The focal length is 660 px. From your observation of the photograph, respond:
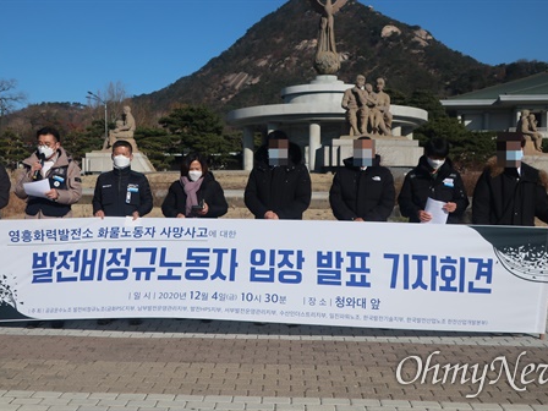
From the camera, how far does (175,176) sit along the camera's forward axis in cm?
2325

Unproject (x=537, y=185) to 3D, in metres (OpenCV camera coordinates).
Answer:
(2.74, -0.21, 7.04)

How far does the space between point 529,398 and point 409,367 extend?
3.30 feet

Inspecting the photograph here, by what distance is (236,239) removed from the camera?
21.3 ft

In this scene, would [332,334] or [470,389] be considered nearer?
[470,389]

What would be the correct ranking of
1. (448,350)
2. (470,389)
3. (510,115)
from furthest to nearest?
1. (510,115)
2. (448,350)
3. (470,389)

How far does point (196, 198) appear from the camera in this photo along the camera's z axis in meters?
7.39

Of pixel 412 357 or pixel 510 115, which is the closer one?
pixel 412 357

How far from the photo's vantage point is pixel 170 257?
21.3ft

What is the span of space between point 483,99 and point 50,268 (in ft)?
233

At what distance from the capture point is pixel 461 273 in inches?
250

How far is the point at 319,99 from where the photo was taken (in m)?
31.8

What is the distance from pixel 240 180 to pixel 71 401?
60.2ft

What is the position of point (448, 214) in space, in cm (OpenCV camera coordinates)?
(187, 10, 720)

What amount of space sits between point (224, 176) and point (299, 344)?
1873 centimetres

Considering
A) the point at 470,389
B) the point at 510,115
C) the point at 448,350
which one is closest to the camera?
the point at 470,389

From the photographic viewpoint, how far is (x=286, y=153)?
7.15 m

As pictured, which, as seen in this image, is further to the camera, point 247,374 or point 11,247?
point 11,247

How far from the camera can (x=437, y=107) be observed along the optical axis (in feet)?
211

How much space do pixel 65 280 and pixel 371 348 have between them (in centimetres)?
310

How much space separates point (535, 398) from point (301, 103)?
26.8 metres

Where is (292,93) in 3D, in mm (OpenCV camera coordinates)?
(941, -5599, 33135)

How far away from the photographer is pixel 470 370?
5.55 meters
